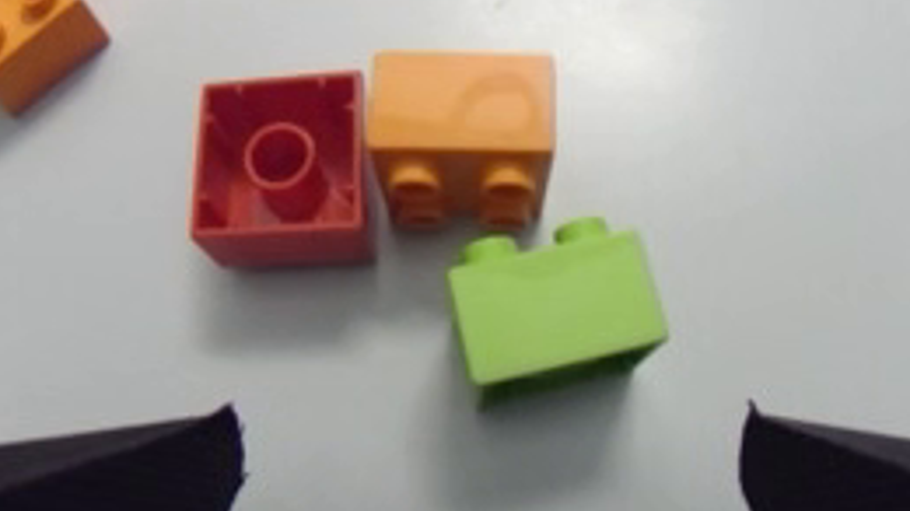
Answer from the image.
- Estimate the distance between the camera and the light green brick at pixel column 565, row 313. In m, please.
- About 0.122 m
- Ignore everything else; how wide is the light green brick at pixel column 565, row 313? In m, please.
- About 0.021 m
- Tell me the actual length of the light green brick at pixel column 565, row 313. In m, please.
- About 0.033 m
